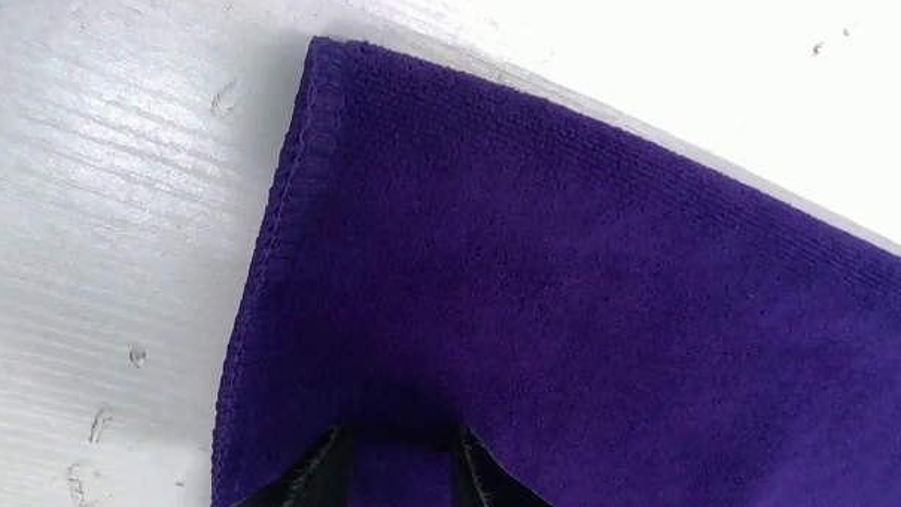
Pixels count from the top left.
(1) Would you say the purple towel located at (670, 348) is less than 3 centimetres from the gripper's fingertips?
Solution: no
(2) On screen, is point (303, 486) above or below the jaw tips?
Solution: below
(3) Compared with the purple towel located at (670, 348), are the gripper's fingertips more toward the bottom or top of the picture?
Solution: bottom
